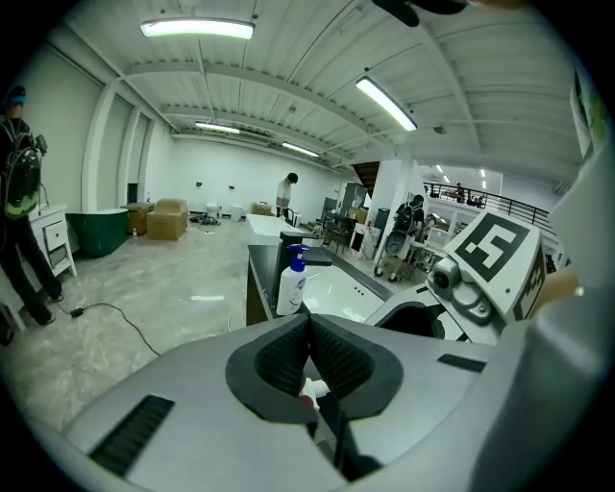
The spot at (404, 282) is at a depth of 2.7 m.
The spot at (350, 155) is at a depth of 4.2 m.
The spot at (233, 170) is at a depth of 4.2 m.
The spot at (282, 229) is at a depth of 2.1 m.
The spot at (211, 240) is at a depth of 2.6 m.
